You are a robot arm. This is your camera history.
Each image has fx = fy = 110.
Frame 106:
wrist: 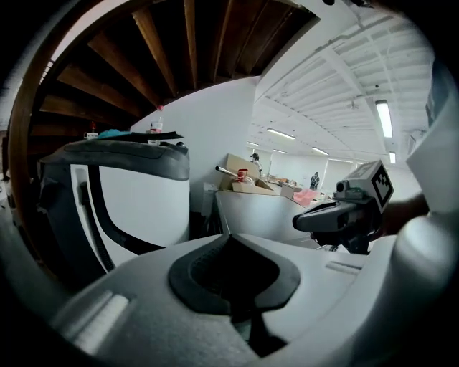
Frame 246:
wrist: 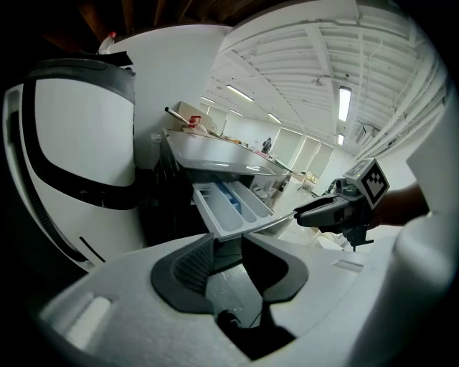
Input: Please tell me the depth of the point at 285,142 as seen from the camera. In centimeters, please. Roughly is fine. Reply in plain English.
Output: The image puts the point at 285,142 at a depth of 530 cm.
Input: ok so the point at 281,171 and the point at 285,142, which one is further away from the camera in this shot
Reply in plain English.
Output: Measured from the camera, the farther of the point at 281,171 and the point at 285,142 is the point at 285,142.
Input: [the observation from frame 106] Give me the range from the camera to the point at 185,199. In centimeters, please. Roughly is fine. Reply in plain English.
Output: In camera coordinates, the point at 185,199 has a depth of 40 cm.
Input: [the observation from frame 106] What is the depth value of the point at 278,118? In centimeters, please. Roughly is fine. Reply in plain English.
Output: Relative to the camera, the point at 278,118 sits at a depth of 302 cm.
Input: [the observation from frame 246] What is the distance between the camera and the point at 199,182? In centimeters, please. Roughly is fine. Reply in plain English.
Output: Looking through the camera, the point at 199,182 is about 23 cm away.
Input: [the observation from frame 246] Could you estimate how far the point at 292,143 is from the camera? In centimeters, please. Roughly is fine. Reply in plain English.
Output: Relative to the camera, the point at 292,143 sits at a depth of 514 cm.
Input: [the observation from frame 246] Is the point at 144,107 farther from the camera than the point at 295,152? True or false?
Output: False
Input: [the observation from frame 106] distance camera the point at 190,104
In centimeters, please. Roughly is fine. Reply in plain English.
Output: From where the picture was taken, the point at 190,104 is about 128 cm away.
